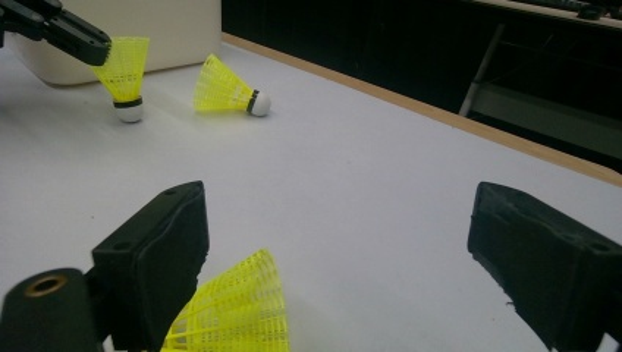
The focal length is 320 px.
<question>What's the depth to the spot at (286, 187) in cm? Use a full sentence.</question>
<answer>The depth at the spot at (286, 187) is 27.3 centimetres.</answer>
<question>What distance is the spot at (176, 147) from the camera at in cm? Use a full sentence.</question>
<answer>The spot at (176, 147) has a depth from the camera of 30.0 centimetres.</answer>
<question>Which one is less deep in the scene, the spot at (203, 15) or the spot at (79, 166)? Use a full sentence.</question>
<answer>When the spot at (203, 15) and the spot at (79, 166) are compared by distance to the camera, the closer is the spot at (79, 166).</answer>
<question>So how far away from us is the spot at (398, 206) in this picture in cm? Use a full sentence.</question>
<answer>The z-distance from the camera to the spot at (398, 206) is 27.1 centimetres.</answer>
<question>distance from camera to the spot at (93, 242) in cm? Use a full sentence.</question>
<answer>The spot at (93, 242) lies at roughly 20.3 centimetres from the camera.</answer>
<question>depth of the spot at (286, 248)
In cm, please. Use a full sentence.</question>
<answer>The photo places the spot at (286, 248) at a depth of 22.0 centimetres.</answer>
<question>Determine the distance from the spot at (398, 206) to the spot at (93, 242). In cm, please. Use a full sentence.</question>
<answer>In the real scene, the spot at (398, 206) and the spot at (93, 242) are separated by 22.6 centimetres, point to point.</answer>
